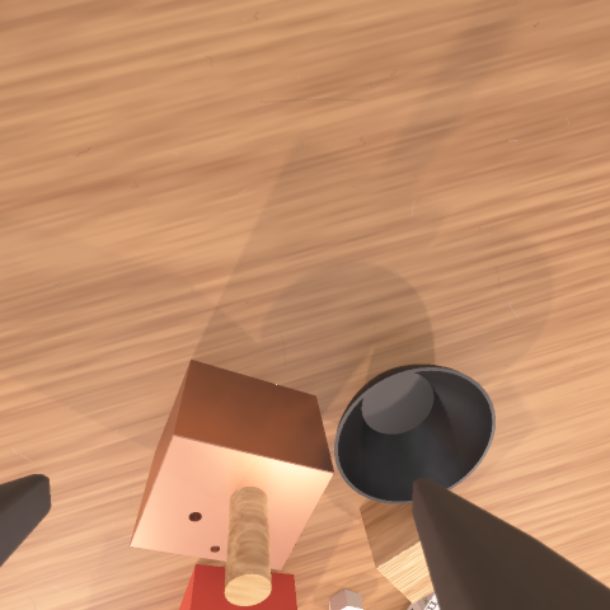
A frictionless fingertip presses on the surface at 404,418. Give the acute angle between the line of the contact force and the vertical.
~0°
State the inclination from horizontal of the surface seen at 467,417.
~58°
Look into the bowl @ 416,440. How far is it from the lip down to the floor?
~37 millimetres
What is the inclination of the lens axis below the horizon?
~66°
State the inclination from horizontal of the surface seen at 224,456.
~0°
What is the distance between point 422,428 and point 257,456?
~134 millimetres
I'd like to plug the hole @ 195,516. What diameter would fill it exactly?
~6 millimetres
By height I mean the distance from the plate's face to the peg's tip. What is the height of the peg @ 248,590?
~46 millimetres
